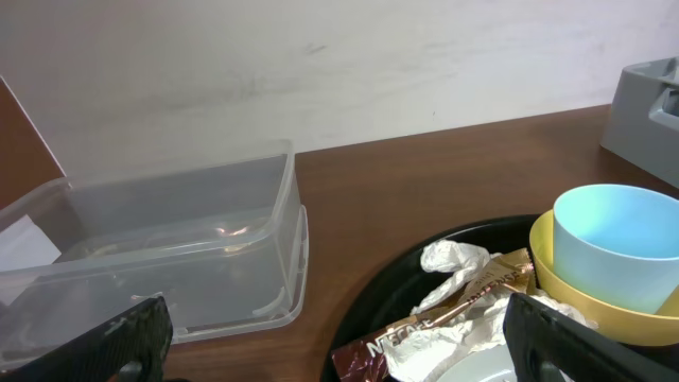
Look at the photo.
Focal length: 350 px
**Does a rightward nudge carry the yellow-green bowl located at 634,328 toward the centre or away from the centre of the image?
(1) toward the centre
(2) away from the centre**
(2)

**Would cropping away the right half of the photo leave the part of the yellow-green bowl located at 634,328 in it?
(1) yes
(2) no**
(2)

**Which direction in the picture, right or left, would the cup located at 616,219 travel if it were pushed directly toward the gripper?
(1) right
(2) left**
(2)

